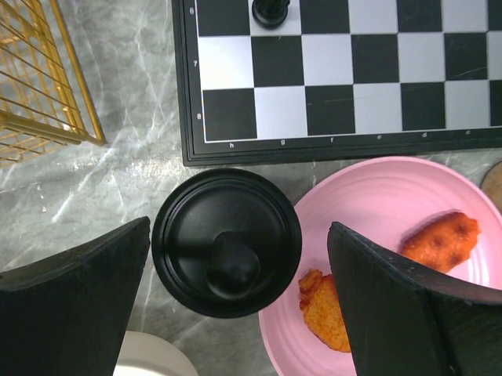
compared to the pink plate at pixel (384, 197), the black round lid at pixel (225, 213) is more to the left in this shot.
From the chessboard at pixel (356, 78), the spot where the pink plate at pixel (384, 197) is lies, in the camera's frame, 2.9 cm right, 8.5 cm down and 2.1 cm forward.
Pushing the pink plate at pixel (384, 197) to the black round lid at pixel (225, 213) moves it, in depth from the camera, closer
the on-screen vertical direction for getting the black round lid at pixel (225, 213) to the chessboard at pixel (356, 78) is up
